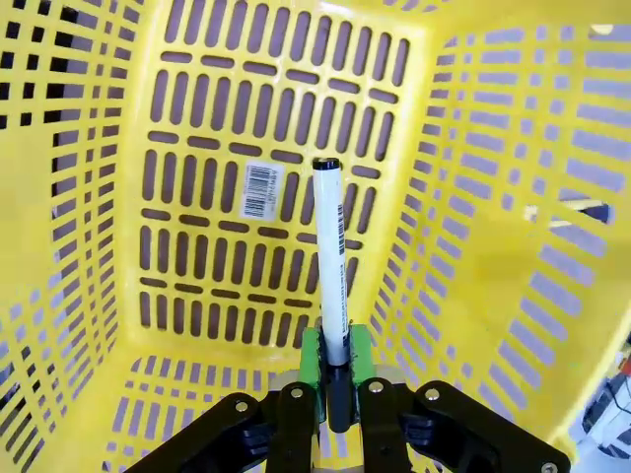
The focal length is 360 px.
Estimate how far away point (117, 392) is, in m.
0.213
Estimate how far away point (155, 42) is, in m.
0.189
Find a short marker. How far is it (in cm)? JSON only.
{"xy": [331, 250], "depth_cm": 12.4}
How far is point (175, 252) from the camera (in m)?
0.243
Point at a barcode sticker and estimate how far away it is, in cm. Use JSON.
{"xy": [262, 189], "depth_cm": 23.4}
